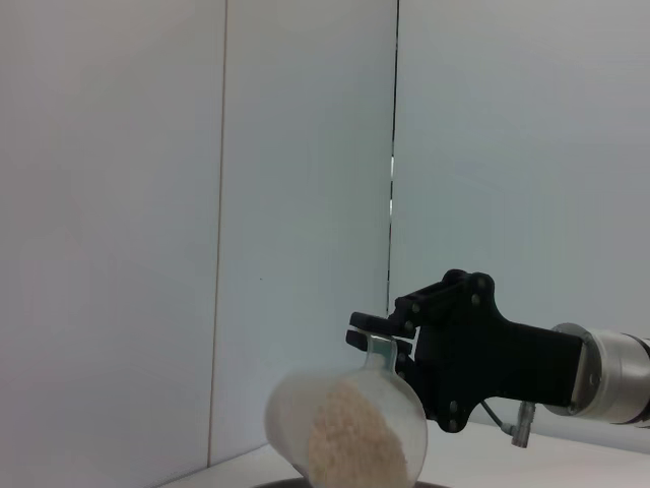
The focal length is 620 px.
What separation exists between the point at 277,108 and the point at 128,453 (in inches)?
17.13

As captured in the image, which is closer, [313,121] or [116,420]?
[116,420]

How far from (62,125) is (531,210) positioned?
2.127ft

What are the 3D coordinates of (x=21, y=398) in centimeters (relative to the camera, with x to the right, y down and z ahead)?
(-23.9, 12.2, 50.4)

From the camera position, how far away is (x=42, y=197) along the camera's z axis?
1.689ft

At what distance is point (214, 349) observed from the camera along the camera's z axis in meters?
0.69

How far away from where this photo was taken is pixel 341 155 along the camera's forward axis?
90.7 centimetres

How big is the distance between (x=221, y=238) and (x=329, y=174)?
0.24m

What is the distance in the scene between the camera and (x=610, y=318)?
33.13 inches

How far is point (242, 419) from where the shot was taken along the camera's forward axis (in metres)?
0.73

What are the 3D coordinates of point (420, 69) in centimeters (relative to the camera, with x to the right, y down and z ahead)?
(16.8, -28.9, 101.4)

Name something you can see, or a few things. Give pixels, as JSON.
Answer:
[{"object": "rice", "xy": [356, 442]}]

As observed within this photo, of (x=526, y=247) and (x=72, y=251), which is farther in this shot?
(x=526, y=247)

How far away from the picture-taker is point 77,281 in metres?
0.55

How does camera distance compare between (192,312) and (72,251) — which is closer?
(72,251)

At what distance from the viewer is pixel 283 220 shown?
31.24 inches

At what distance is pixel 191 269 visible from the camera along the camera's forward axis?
659mm

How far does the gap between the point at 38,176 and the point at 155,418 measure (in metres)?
0.26
